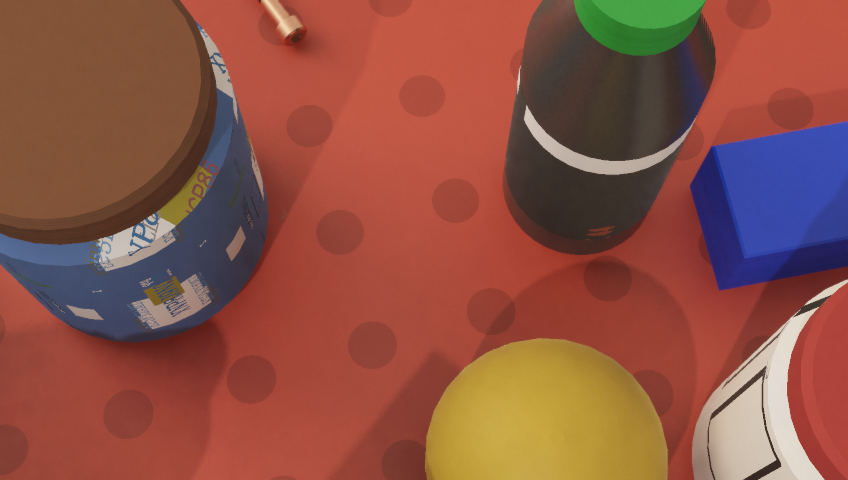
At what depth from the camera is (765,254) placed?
368 millimetres

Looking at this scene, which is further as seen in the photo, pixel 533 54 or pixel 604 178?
pixel 604 178

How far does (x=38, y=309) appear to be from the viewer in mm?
397

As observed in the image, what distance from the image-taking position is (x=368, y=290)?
399 mm

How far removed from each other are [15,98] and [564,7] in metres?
0.135

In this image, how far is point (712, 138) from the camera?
1.366 ft

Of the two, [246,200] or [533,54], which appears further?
[246,200]

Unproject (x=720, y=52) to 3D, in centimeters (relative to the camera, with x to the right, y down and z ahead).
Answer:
(10.0, -6.3, 42.6)

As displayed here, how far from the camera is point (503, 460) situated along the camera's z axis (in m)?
0.319

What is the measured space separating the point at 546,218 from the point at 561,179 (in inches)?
1.33

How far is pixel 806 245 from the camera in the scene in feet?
1.208

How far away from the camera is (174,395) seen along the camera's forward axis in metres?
0.388

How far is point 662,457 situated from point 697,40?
11.0 cm

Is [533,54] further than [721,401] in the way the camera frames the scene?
No

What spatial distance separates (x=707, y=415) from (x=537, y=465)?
7.2 cm

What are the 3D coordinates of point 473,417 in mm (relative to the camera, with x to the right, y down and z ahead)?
(13, 46, 327)

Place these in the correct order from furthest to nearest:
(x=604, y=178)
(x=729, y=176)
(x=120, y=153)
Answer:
(x=729, y=176)
(x=604, y=178)
(x=120, y=153)

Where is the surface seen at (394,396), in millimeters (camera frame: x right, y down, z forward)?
(-9, 48, 388)

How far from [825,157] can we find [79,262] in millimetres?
217

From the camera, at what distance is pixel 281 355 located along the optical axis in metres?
0.392

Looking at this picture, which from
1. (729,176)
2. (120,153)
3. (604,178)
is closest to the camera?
(120,153)

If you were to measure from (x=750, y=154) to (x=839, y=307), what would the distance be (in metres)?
0.105

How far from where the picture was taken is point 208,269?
0.357 m
